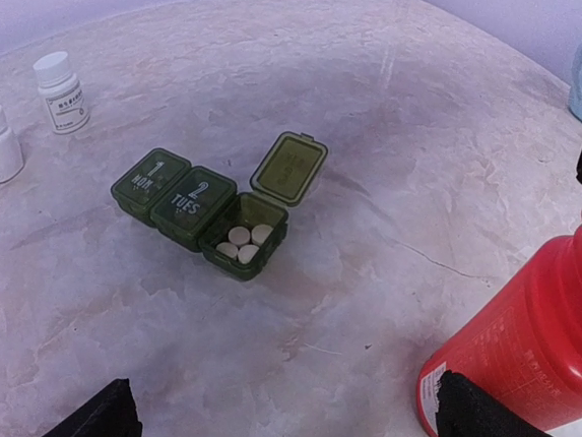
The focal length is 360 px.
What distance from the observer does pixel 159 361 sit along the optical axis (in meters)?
0.139

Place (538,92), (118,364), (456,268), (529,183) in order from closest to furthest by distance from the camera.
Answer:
(118,364)
(456,268)
(529,183)
(538,92)

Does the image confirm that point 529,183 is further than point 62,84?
Yes

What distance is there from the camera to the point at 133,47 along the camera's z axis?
1.135 ft

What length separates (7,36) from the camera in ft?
1.217

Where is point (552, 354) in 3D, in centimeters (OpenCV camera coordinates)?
(6.4, 3.3, 6.8)

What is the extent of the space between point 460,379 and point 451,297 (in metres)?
0.094

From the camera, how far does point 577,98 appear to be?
1.070ft

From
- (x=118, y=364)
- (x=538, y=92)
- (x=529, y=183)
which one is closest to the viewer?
(x=118, y=364)

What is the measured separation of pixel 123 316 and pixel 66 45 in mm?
403

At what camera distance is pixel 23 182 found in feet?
0.659

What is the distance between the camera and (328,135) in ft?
0.822

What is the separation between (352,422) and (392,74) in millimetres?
313

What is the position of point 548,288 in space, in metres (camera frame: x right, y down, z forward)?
(0.066, 0.017, 0.074)

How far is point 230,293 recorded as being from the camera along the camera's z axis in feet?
0.539

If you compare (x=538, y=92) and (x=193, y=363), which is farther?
(x=538, y=92)

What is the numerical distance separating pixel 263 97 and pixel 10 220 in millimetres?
209

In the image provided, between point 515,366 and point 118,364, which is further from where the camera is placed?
point 118,364

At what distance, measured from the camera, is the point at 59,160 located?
0.218m

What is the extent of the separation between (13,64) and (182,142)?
0.334 metres

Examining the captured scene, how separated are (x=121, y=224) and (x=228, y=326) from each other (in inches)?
3.42

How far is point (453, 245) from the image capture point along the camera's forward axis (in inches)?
7.61

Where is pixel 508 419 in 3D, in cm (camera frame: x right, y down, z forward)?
(5.0, 4.5, 6.3)
